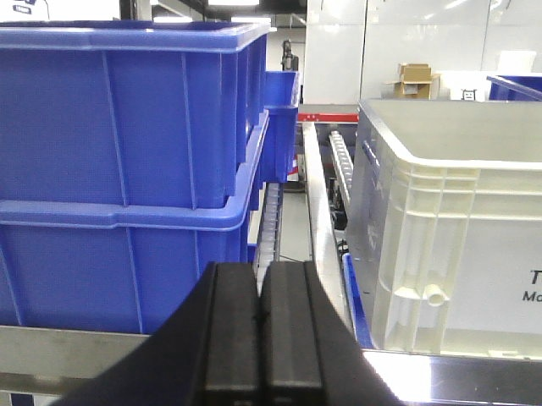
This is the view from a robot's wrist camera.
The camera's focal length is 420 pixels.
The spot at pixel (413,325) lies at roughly 41.1 cm from the camera.
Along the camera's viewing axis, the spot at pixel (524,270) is 39.3 cm out.
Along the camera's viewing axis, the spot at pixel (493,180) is 35.0 cm out.
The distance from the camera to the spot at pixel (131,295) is 41.2 cm.
